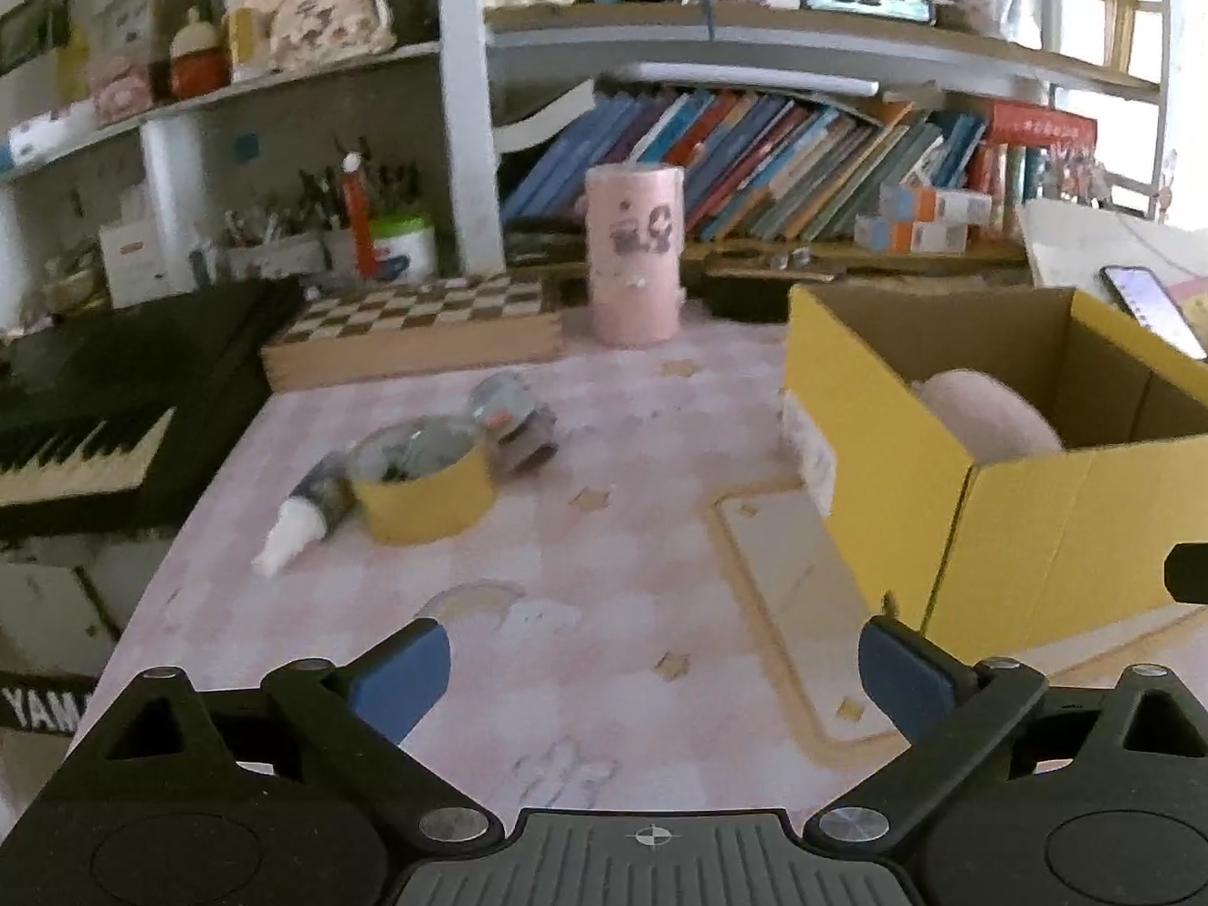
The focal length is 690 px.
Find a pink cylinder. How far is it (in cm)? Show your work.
Pixel: (636, 251)
Edge pixels: (586, 255), (681, 255)
Apparent span = 681 - 586 = 95 px
Actual span ≈ 8.7 cm
Distance = focal length * actual span / apparent span = 690 * 8.7 / 95 = 63.2 cm
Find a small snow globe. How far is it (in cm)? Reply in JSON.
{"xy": [513, 420], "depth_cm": 43.2}
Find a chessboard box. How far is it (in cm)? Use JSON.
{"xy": [417, 333], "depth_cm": 58.0}
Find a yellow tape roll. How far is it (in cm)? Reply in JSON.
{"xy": [426, 493], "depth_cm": 38.2}
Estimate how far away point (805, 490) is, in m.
0.433
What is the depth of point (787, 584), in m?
0.357
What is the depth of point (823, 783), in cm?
25.4
